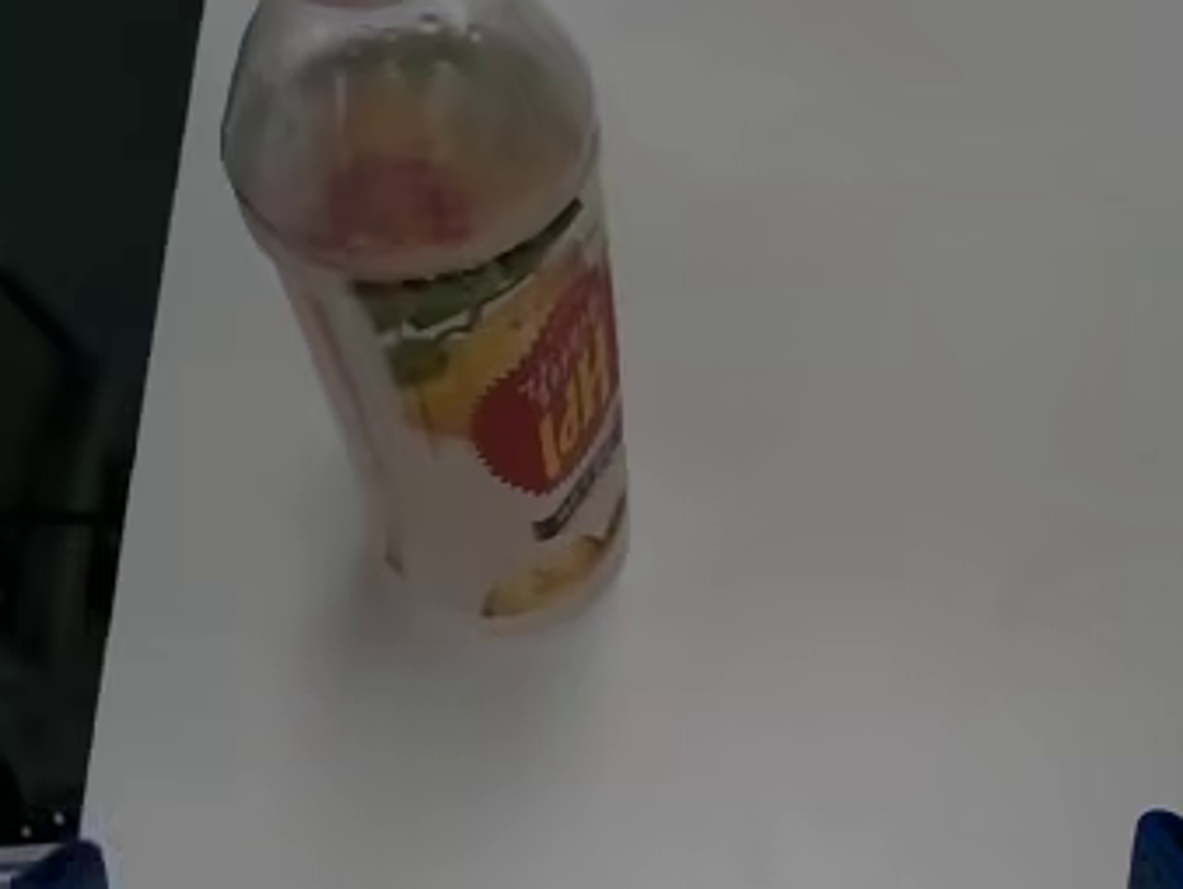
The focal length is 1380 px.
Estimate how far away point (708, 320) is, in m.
0.401
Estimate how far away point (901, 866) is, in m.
0.318
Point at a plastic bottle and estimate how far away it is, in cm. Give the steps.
Pixel: (435, 239)
Opposite edges: (268, 251), (596, 119)
Span in pixels = √((596 − 268)² + (251 − 119)²) = 354 px
Physical span ≈ 6.1 cm
Depth = focal length × physical span ÷ span in pixels = 1380 × 6.1 ÷ 354 = 23.8 cm
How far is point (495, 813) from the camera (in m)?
0.327
